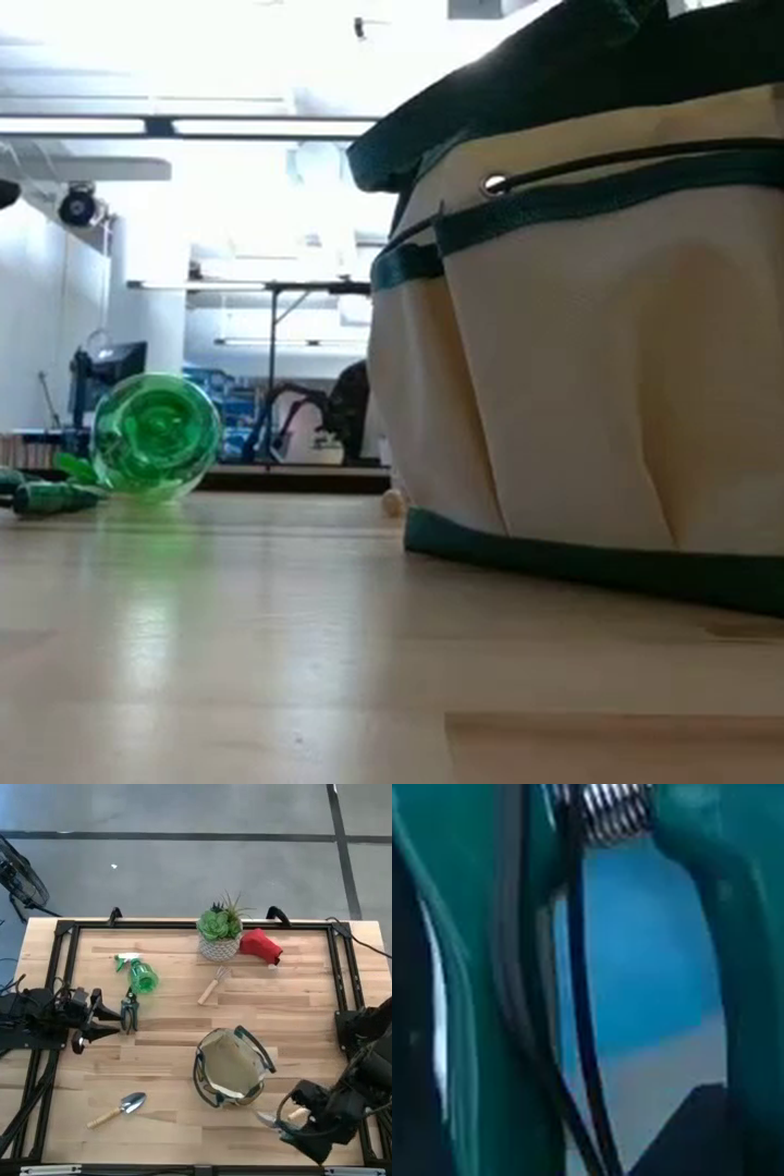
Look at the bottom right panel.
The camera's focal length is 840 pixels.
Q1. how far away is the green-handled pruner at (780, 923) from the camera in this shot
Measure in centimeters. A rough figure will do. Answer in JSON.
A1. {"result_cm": 9}

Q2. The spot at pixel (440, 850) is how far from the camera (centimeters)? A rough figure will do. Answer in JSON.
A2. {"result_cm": 10}

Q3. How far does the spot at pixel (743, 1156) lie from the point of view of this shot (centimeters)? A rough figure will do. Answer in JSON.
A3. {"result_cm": 9}

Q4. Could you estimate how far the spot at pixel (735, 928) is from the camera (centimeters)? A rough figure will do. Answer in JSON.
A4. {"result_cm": 9}

